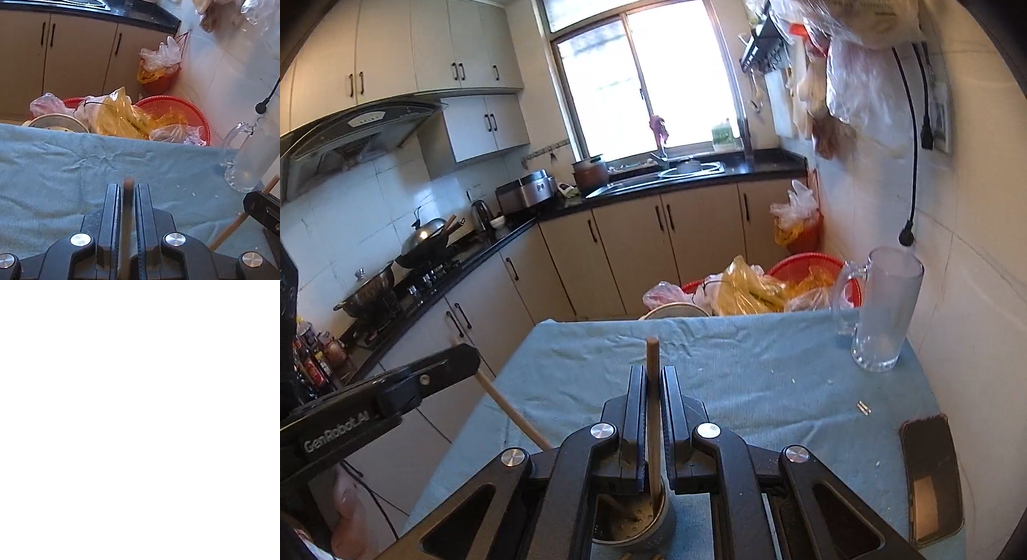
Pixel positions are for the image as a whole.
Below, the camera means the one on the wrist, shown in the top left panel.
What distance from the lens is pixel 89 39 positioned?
4.062ft

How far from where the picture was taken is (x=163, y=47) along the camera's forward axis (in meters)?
1.118

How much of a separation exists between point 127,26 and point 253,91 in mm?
803

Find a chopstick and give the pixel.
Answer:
(128, 192)

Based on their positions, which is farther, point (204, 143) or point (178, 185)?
point (204, 143)

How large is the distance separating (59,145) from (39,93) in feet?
3.539

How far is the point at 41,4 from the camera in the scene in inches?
41.74

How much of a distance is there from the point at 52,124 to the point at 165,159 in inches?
18.12

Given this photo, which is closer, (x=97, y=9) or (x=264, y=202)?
(x=264, y=202)

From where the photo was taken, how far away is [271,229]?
0.472ft

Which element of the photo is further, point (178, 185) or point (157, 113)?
point (157, 113)

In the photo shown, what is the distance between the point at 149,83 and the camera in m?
1.244

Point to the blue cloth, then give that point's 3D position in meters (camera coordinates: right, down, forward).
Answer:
(9,181), at (-0.208, 0.068, 0.354)

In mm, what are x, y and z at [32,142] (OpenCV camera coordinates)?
(-202, 5, 433)

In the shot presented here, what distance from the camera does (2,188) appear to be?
33.9cm

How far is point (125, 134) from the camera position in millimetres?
788

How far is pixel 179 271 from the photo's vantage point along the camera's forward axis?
0.070 m

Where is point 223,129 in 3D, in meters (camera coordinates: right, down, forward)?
(0.311, -0.037, 0.880)

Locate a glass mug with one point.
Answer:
[255,159]

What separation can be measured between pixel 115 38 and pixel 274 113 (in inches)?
36.92
